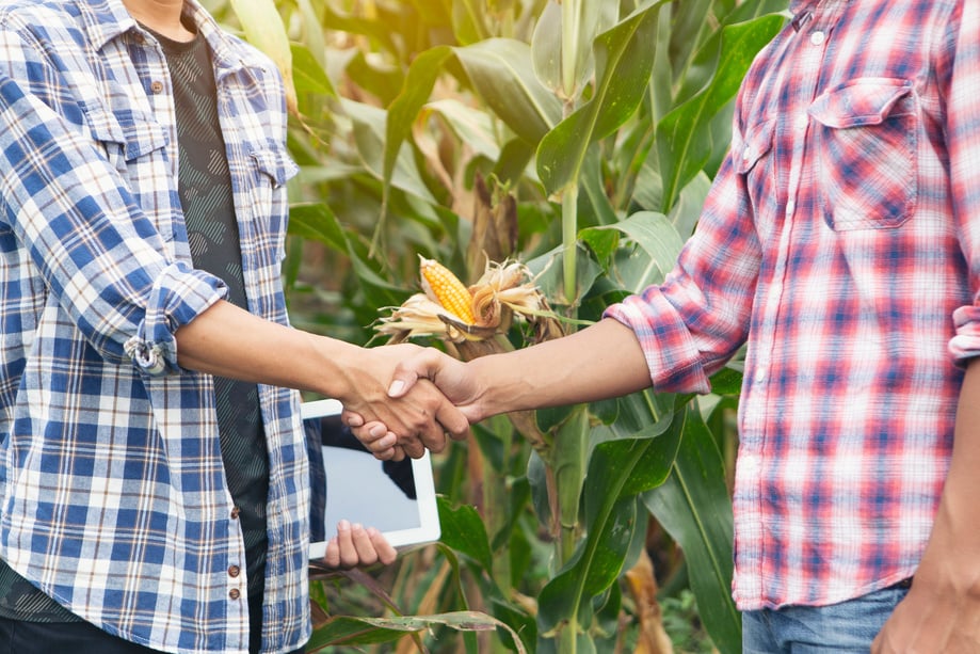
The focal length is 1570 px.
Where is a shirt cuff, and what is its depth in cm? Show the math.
Position in the image: (171, 316)
Edge pixels: (139, 368), (201, 270)
Size in the image = sqrt((201 - 139)^2 + (368 - 270)^2) = 116 px
True size ≈ 11.8 cm
Distance from the camera = focal length * true size / size in the image = 1570 * 11.8 / 116 = 159.7 cm
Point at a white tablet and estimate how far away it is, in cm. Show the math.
Position in the image: (365, 485)
Edge pixels: (301, 415), (434, 540)
Size in the image = sqrt((434 - 301)^2 + (540 - 415)^2) = 183 px
True size ≈ 23.0 cm
Distance from the camera = focal length * true size / size in the image = 1570 * 23.0 / 183 = 197.3 cm
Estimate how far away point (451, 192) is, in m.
2.567
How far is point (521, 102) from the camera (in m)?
2.133
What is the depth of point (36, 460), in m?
1.586
